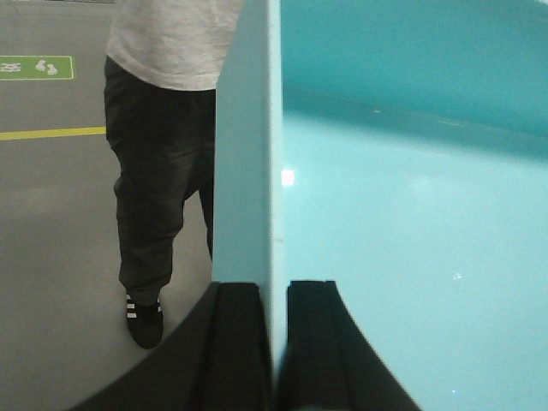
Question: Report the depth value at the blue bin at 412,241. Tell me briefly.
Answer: Somewhere near 246 millimetres.

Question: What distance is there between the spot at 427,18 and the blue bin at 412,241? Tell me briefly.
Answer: Looks like 124 millimetres.

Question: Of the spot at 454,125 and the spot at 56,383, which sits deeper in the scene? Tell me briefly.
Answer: The more distant is the spot at 56,383.

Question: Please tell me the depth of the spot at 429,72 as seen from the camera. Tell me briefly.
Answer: It's 252 millimetres away.

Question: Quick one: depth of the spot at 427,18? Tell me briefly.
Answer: Maybe 231 millimetres.

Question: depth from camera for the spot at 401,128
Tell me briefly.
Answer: That's 264 millimetres.

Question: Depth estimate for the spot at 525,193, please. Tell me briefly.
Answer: 280 millimetres.

